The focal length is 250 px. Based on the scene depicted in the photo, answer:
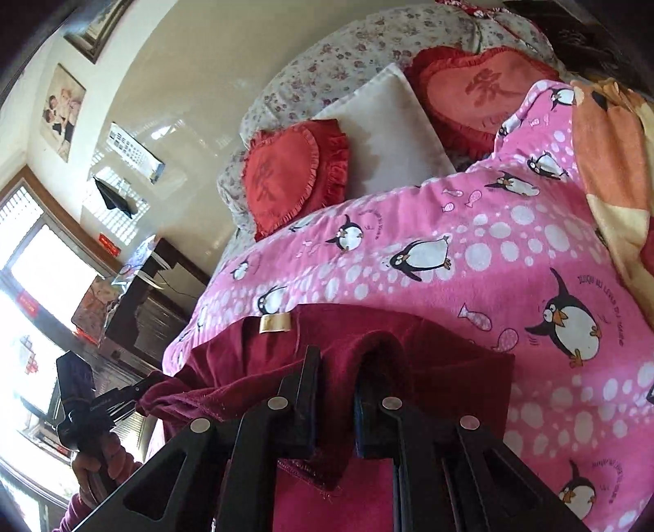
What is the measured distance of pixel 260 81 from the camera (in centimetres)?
75.5

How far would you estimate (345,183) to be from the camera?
51.7cm

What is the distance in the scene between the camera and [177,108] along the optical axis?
0.835 metres

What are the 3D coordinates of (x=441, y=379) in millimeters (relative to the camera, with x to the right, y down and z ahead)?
(60, 47, 119)

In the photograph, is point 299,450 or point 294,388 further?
point 294,388

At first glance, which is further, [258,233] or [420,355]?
[258,233]

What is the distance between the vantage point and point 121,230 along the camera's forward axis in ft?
4.915

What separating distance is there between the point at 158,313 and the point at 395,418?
2704 millimetres

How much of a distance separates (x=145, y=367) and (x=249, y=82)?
7.437 feet

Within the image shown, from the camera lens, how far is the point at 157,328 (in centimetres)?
209.0

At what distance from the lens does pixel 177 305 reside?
7.315ft

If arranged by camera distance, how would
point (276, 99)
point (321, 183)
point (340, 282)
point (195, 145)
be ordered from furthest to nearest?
point (195, 145) > point (276, 99) > point (321, 183) > point (340, 282)

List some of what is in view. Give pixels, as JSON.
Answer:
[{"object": "orange blanket", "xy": [613, 164]}]

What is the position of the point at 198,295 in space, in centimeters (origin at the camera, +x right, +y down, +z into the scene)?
(-113.6, 4.2, 199.3)

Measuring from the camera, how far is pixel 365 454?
6.4cm

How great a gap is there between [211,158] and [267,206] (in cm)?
75.4

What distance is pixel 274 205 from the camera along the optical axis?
24.50 inches

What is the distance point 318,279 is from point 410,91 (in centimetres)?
56.3
